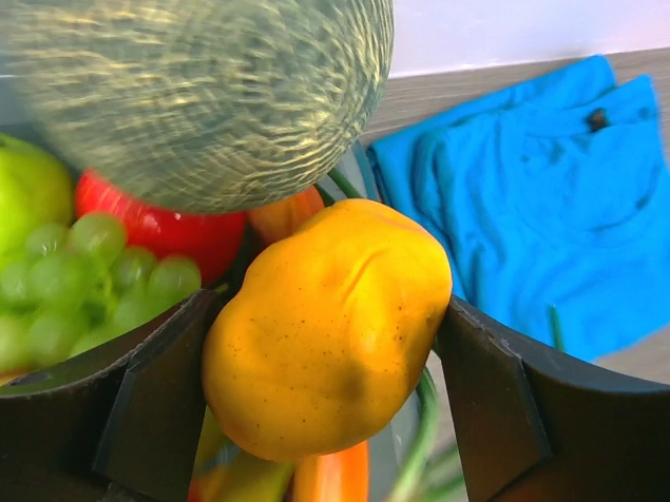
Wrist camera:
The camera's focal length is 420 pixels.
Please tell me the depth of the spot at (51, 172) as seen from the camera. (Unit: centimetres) 18.4 centimetres from the camera.
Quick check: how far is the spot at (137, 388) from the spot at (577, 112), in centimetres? Close to 35.5 centimetres.
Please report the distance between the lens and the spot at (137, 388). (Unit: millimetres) Depth: 88 millimetres.
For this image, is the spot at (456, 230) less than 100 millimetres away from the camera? no
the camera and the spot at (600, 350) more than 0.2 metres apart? yes
